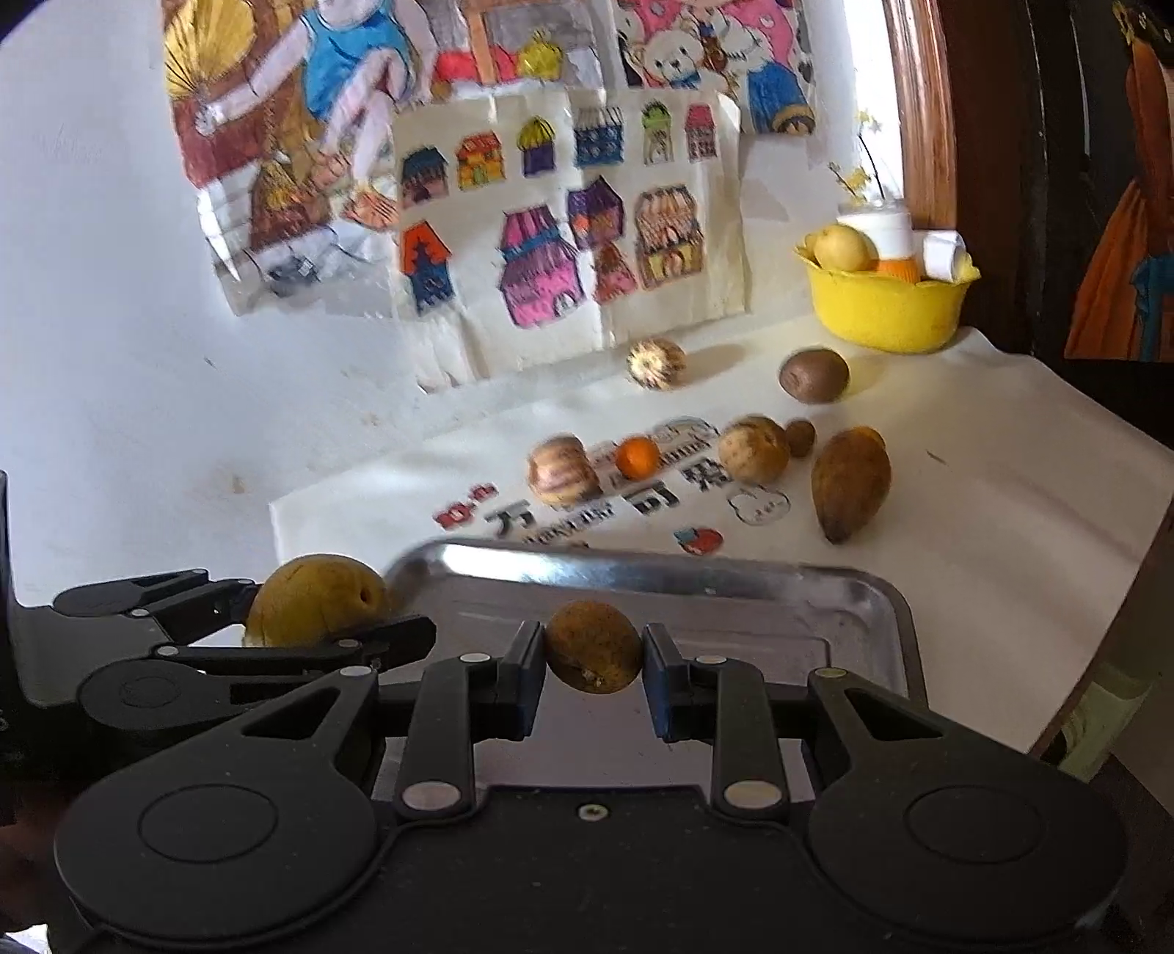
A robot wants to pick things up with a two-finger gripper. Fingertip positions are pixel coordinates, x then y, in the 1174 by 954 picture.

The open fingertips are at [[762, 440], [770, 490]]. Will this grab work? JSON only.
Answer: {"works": true}

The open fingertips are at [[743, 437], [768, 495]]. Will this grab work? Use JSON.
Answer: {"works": true}

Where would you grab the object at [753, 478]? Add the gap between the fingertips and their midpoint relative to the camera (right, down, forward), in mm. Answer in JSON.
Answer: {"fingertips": [[707, 469], [801, 456]], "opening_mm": 71, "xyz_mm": [114, -31, 376]}

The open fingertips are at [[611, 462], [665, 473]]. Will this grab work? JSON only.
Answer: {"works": true}

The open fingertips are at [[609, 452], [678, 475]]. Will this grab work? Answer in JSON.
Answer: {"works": true}

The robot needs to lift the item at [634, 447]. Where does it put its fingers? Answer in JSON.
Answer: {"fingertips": [[603, 472], [673, 462]]}

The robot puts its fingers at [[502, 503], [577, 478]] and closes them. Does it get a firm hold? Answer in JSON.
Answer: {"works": false, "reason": "finger_hits_object"}

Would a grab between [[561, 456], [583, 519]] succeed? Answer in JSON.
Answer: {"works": true}

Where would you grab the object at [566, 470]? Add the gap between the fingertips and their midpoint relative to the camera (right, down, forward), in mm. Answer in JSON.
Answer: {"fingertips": [[518, 498], [610, 476]], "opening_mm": 65, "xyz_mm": [-20, -13, 381]}

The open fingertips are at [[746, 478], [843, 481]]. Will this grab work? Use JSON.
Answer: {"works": false, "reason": "finger_hits_object"}

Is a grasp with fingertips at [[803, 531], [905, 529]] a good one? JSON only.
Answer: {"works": false, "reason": "slips"}

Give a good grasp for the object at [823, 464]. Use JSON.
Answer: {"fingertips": [[796, 481], [903, 500]]}

